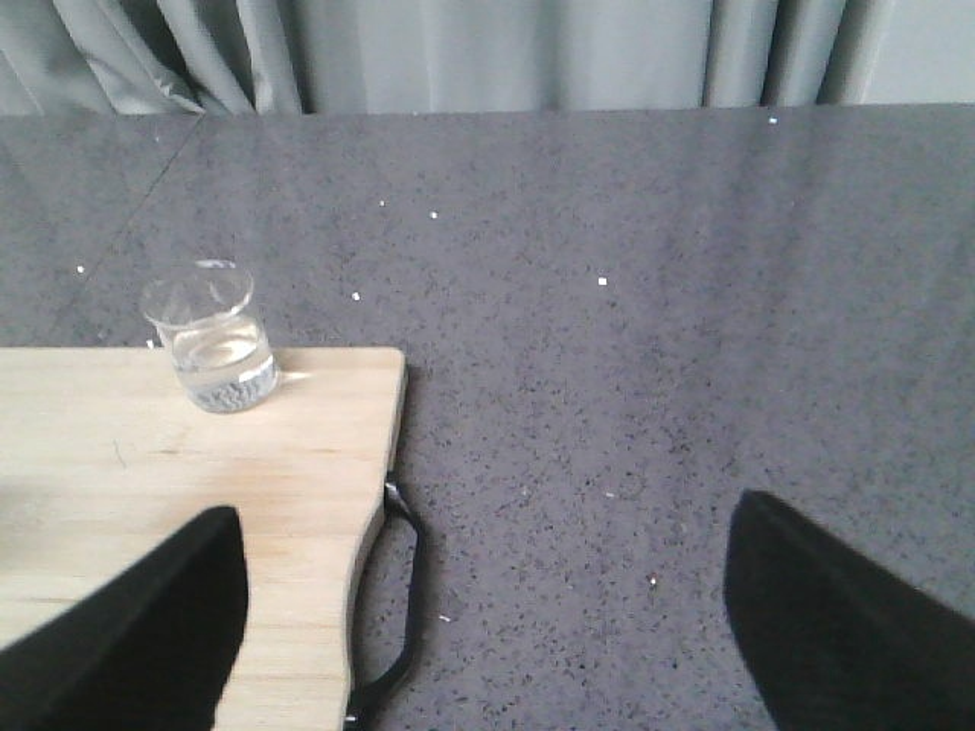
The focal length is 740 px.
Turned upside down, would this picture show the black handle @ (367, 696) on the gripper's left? No
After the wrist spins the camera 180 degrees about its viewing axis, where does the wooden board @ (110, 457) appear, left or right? Right
